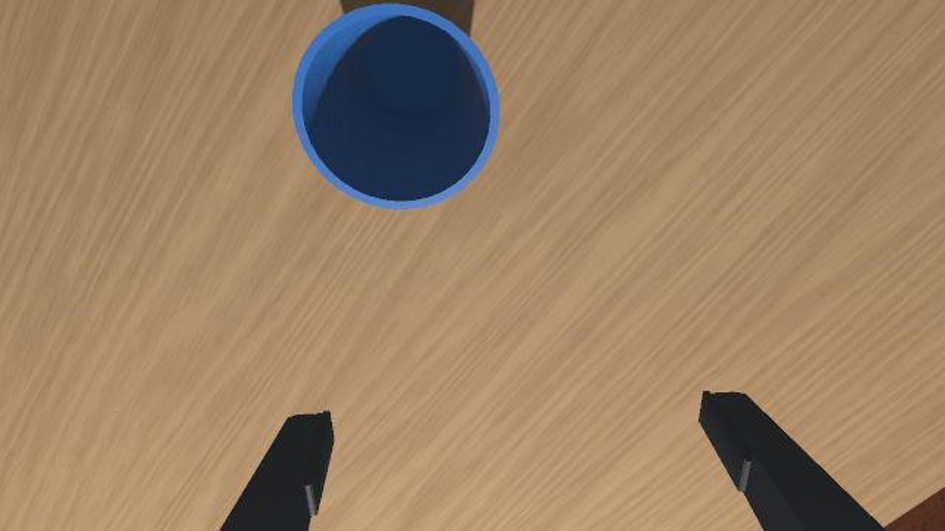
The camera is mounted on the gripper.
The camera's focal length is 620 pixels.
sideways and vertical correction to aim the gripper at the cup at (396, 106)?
34 mm left; 21 mm up
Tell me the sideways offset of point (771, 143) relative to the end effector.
137 mm right
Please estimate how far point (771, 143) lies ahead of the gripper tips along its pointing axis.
185 mm
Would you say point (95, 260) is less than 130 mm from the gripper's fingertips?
No
